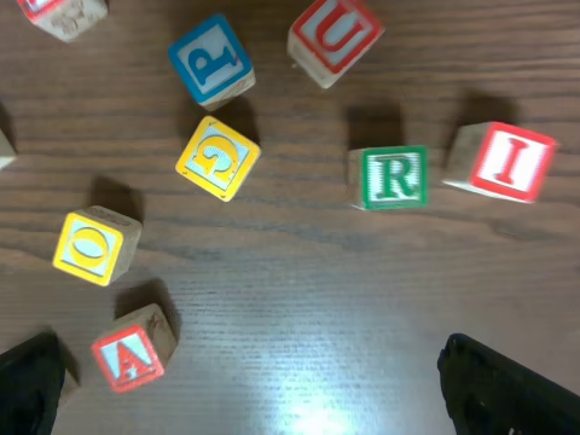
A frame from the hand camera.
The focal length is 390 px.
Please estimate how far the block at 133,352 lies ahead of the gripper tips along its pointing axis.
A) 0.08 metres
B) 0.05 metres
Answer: A
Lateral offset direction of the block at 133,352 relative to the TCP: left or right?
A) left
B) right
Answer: A
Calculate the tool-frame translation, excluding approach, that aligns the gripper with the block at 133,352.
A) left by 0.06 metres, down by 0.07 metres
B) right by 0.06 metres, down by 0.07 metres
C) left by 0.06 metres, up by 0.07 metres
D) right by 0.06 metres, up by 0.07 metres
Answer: A
